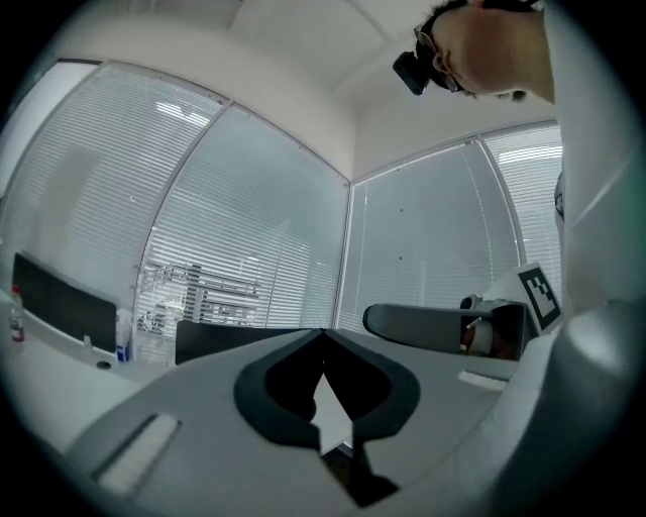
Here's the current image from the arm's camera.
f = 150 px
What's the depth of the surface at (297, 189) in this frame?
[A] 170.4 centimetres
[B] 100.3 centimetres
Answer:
B
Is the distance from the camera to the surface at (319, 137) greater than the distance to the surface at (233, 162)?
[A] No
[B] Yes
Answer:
B
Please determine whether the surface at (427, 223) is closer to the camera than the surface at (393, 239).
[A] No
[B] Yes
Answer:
B
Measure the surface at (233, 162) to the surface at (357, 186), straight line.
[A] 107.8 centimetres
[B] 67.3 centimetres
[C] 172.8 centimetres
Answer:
A
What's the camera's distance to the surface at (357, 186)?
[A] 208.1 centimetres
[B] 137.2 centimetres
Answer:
B
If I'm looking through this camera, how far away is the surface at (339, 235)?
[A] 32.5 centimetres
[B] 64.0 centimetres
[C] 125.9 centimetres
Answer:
C
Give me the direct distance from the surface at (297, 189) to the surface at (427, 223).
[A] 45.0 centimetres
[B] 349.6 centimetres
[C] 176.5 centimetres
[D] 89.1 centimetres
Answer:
D
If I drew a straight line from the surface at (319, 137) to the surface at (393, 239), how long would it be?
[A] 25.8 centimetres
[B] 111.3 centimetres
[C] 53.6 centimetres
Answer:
B
